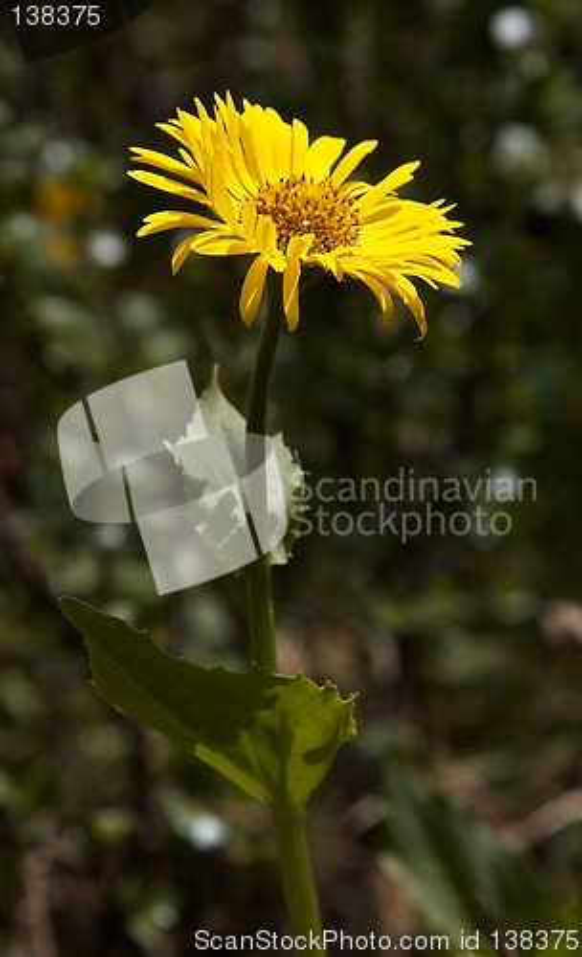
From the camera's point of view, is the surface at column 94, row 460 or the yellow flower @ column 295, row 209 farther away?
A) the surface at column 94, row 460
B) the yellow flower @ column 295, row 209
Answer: A
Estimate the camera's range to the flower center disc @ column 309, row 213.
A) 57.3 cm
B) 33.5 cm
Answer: B
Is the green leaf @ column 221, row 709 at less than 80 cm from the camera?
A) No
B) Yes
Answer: B
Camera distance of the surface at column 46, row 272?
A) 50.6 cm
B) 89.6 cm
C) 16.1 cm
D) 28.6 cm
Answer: A
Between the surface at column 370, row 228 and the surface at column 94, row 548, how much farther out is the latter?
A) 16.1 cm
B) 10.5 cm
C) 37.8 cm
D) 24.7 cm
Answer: A
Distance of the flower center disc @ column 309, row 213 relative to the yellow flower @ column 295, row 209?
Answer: 0.4 cm
